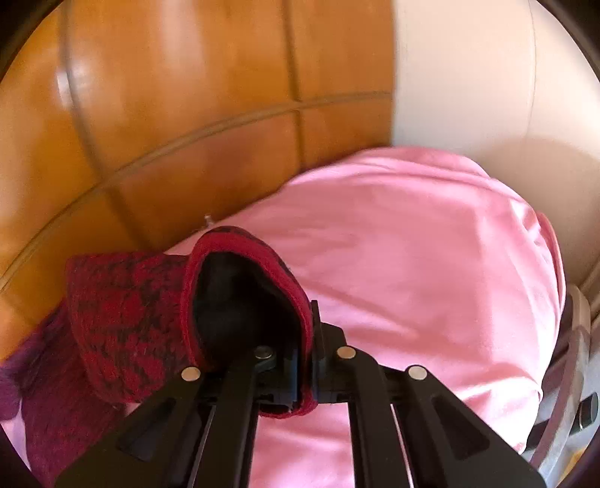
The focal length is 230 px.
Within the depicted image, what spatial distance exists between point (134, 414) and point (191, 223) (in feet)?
1.479

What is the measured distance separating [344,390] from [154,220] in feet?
1.487

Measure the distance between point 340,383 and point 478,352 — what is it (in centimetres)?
20.9

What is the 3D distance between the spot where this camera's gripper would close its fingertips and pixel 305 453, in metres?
0.144

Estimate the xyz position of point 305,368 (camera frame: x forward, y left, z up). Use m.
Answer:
(0.082, -0.002, -0.044)

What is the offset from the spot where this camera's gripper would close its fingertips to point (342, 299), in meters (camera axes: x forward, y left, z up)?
(0.123, -0.046, -0.014)

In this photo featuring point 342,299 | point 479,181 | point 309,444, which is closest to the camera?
point 309,444

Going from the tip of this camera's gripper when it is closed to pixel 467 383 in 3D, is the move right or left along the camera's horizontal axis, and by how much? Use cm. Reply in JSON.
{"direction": "right", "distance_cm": 16.0}

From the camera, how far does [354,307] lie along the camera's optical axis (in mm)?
244

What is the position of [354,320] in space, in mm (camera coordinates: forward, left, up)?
(234, -57, -69)

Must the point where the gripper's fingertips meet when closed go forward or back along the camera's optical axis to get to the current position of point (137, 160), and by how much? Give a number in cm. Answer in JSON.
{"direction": "forward", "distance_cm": 18.3}

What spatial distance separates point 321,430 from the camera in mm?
164

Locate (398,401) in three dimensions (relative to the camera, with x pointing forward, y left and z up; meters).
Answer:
(0.061, -0.033, -0.049)

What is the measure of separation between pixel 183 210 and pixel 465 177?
0.582m

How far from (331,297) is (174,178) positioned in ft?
1.176

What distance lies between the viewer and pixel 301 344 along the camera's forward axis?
0.085 metres

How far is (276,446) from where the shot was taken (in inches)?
6.14

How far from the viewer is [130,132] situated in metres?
0.279

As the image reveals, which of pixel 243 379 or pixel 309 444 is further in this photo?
pixel 309 444

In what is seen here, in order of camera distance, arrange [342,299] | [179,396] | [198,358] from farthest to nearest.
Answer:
1. [342,299]
2. [198,358]
3. [179,396]

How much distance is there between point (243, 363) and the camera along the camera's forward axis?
0.236 feet

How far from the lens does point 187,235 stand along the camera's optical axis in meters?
0.444

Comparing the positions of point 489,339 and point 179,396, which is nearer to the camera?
point 179,396

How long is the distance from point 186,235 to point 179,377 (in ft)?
1.432

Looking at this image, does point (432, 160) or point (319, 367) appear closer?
point (319, 367)

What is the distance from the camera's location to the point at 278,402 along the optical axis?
69mm

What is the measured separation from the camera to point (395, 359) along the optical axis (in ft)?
0.638
